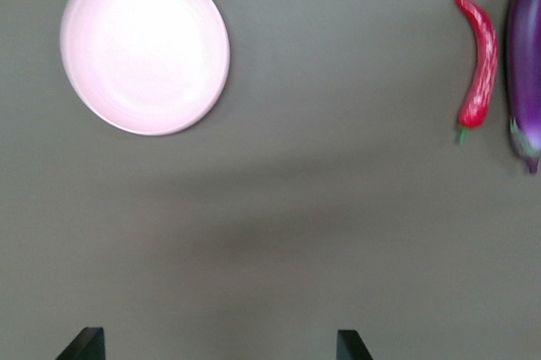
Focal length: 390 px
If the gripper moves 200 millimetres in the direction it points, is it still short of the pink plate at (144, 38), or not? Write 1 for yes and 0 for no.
1
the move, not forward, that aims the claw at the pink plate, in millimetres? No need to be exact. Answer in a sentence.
For a straight-on approach to the pink plate, shift the end effector 116 millimetres left and 218 millimetres up.
